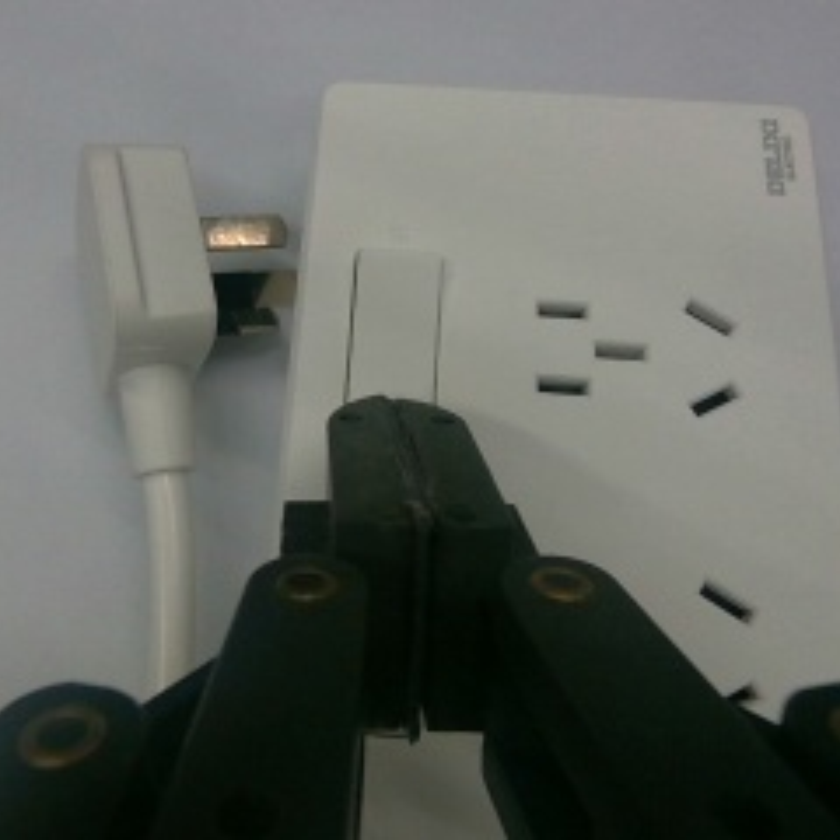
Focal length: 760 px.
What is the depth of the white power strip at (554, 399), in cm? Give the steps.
Actual size ≈ 8.3 cm
Edges: (292, 385), (837, 415)
Size in the image = sqrt((837 - 292)^2 + (415 - 385)^2) = 546 px
Distance = focal length * actual size / size in the image = 760 * 8.3 / 546 = 11.6 cm
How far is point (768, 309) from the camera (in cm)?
11.9
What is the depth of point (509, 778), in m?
0.07
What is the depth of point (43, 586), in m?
0.14
